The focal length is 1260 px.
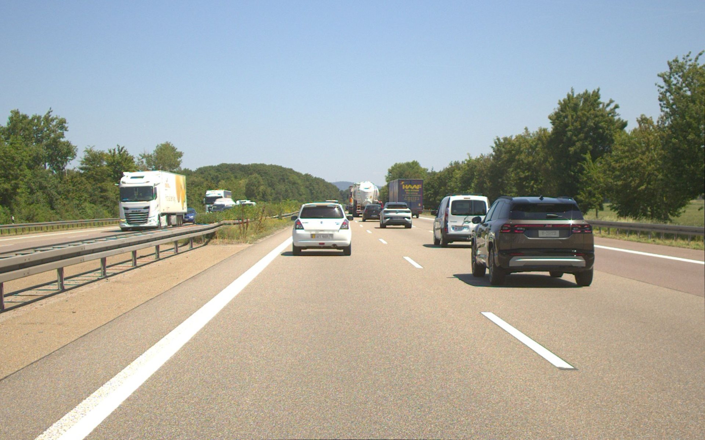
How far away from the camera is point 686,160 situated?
62.8m

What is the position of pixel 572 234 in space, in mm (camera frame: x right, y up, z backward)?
(3840, -323, -21679)

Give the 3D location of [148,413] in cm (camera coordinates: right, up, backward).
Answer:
(-144, -141, -897)

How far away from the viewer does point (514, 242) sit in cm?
2178

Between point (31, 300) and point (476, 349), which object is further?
point (31, 300)

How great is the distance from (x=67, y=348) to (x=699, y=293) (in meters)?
12.6

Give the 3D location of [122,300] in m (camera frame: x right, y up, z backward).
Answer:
(-3.44, -1.28, -18.94)

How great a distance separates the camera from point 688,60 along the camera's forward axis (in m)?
61.6

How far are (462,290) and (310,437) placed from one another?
13947 mm

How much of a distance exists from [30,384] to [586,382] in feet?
15.5

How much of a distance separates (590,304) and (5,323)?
8.72 m

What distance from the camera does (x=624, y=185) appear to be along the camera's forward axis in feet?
257

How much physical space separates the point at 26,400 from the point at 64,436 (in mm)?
1614

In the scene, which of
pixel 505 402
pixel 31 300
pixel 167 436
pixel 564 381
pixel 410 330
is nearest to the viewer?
pixel 167 436

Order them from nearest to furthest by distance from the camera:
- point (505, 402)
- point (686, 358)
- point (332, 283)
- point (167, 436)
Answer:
point (167, 436)
point (505, 402)
point (686, 358)
point (332, 283)

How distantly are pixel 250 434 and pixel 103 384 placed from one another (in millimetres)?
2649

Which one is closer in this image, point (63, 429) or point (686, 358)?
point (63, 429)

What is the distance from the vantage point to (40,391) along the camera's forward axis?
10108 mm

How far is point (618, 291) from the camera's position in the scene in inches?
866

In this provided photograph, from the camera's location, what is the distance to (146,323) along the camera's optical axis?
1554cm

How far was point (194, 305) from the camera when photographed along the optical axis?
18417 millimetres

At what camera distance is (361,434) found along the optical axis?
839 centimetres

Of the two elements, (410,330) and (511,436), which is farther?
(410,330)
